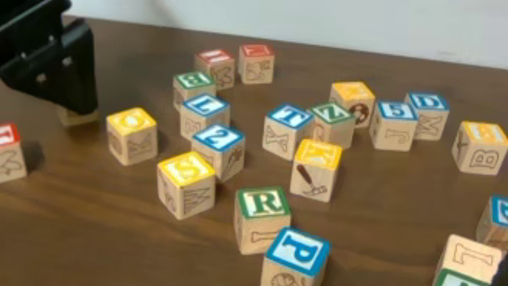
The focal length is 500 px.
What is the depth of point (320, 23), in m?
0.588
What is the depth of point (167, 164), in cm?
34.1
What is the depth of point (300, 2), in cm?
57.8
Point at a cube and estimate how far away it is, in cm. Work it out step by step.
Position in the image: (295, 255)
Opposite edges: (264, 257), (321, 278)
Size in the image = sqrt((321 - 264)^2 + (278 - 257)^2) = 61 px
Physical size: about 3.2 cm
Depth = focal length * physical size / size in the image = 500 * 3.2 / 61 = 26.2 cm
